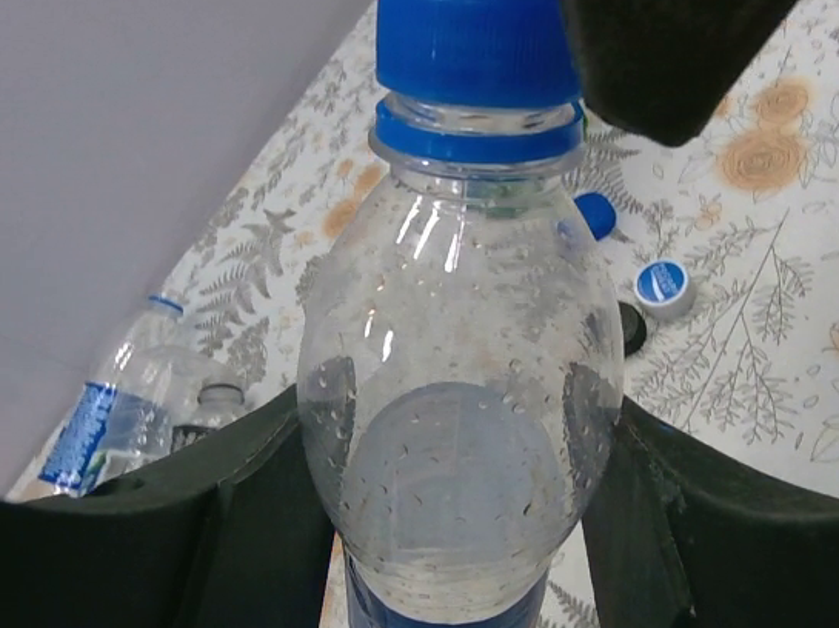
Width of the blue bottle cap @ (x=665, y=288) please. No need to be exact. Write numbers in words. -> twenty-seven millimetres
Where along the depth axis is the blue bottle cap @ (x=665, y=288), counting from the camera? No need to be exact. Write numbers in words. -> three hundred fifteen millimetres
